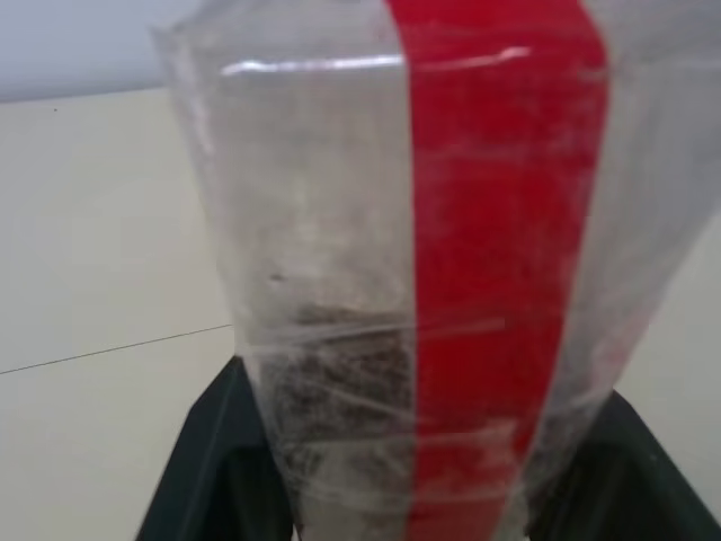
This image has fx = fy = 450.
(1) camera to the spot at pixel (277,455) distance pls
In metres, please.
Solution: It's roughly 0.064 metres from the lens.
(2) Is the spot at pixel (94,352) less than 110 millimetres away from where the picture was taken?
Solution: no
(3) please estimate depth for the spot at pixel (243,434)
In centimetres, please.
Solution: The spot at pixel (243,434) sits about 6.2 centimetres away.
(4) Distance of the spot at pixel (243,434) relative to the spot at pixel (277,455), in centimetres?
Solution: Estimated: 0.6 centimetres.
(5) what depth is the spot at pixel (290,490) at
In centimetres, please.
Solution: I'd say 6.5 centimetres.
